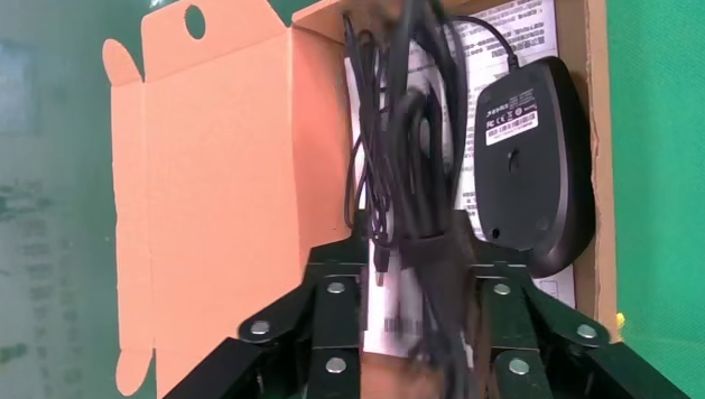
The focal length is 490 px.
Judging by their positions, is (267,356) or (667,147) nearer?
(267,356)

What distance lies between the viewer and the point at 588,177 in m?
0.204

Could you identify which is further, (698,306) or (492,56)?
(492,56)

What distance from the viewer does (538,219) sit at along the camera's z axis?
20.5cm

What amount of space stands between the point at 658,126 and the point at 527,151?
5.7cm

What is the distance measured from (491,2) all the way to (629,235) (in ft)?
0.438

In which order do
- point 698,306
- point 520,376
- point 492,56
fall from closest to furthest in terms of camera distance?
point 520,376 < point 698,306 < point 492,56

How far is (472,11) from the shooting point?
0.838 ft

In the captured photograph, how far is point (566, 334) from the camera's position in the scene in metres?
0.102

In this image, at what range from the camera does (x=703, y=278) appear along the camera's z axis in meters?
0.197

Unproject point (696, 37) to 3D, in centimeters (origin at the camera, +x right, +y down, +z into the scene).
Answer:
(14.2, -6.7, 19.4)

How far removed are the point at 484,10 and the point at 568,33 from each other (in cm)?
4.6

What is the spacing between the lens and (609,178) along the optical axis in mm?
212

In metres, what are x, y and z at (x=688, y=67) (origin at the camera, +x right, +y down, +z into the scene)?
(0.141, -0.055, 0.196)

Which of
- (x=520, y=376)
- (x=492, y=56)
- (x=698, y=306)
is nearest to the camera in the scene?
(x=520, y=376)

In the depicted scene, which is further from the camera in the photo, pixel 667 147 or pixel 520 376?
pixel 667 147

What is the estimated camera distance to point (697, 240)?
19.7 centimetres

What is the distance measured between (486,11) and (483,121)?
61 millimetres

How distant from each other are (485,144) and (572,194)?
0.164 feet

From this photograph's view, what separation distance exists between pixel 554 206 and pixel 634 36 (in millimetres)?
85

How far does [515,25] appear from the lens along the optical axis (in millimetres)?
241

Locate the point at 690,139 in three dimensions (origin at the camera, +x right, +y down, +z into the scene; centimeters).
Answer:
(14.3, -2.5, 19.7)

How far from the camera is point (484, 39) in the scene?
0.251 m
